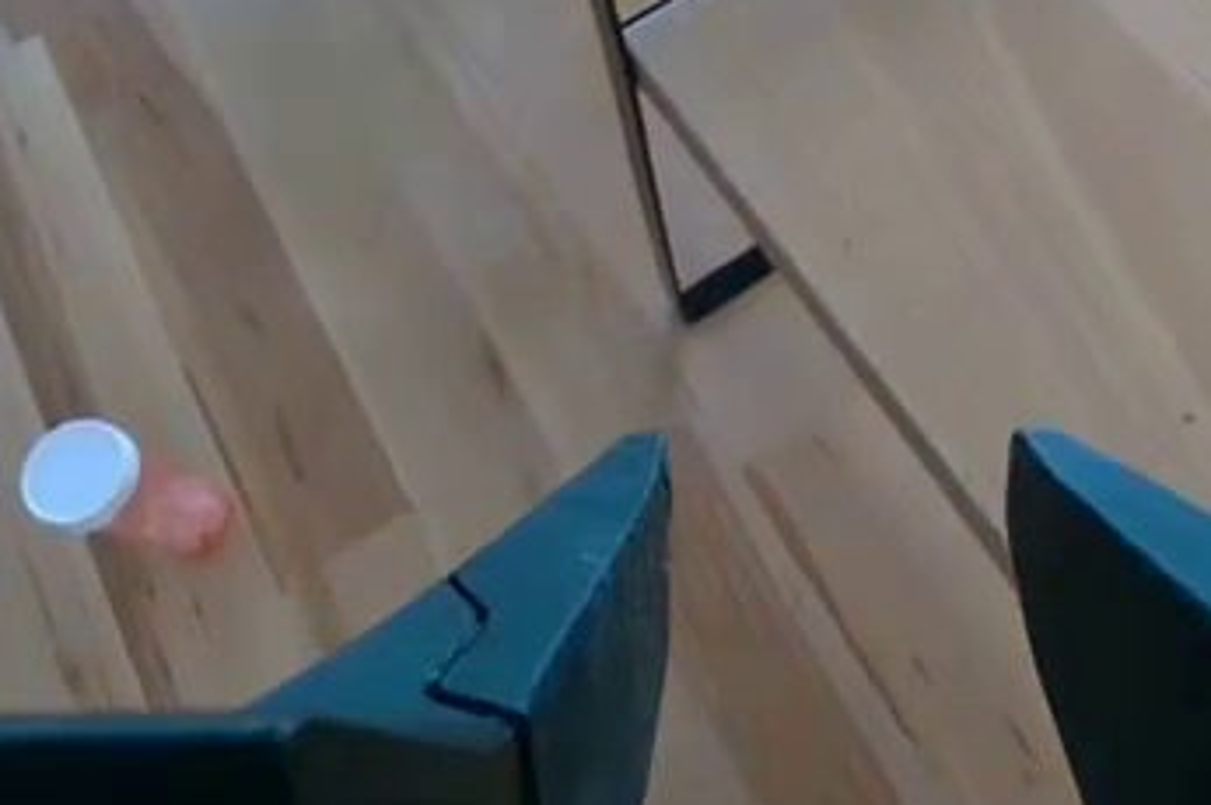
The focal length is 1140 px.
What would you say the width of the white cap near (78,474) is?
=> Around 2.8cm.
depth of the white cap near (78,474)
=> Around 27.8cm.
